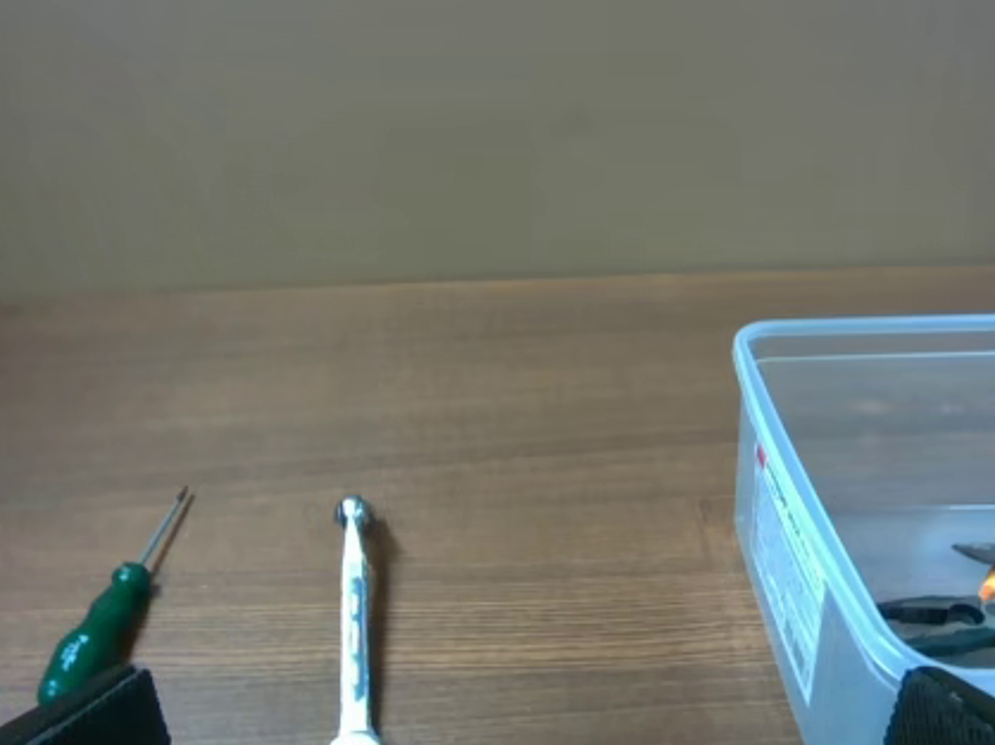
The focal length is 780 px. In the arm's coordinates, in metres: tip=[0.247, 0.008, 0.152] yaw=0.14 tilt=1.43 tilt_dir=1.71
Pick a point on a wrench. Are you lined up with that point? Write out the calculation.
Wrench: at (358, 739)
Spot straight below the gripper: below the picture
Gap right in the picture ≈ -0.064 m
Gap up in the picture ≈ 0.102 m
Picture right, in the arm's axes = (cos(yaw), sin(yaw)) = (cos(0.14), sin(0.14)) = (0.990, 0.140)
Picture up, in the arm's axes = (-sin(yaw), cos(yaw)) = (-0.140, 0.990)
Move = gap right × picture right + gap up × picture up = -0.064 × (0.990, 0.140) + 0.102 × (-0.140, 0.990) = (-0.078, 0.092) m
Target = tip + move = (0.247, 0.008) + (-0.078, 0.092) = (0.169, 0.100) m
Length of the move = √((-0.078)² + 0.092²) = 0.121 m
Lined up (within 0.02 m)? 0.121 ≥ 0.02, so no
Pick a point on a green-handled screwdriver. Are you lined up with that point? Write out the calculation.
Green-handled screwdriver: at (94, 646)
Spot straight below the gripper: below the picture
Gap right in the picture ≈ -0.175 m
Gap up in the picture ≈ 0.140 m
Picture right, in the arm's axes = (cos(yaw), sin(yaw)) = (cos(0.14), sin(0.14)) = (0.990, 0.140)
Picture up, in the arm's axes = (-sin(yaw), cos(yaw)) = (-0.140, 0.990)
Move = gap right × picture right + gap up × picture up = -0.175 × (0.990, 0.140) + 0.140 × (-0.140, 0.990) = (-0.193, 0.114) m
Target = tip + move = (0.247, 0.008) + (-0.193, 0.114) = (0.054, 0.122) m
Length of the move = √((-0.193)² + 0.114²) = 0.224 m
Lined up (within 0.02 m)? 0.224 ≥ 0.02, so no
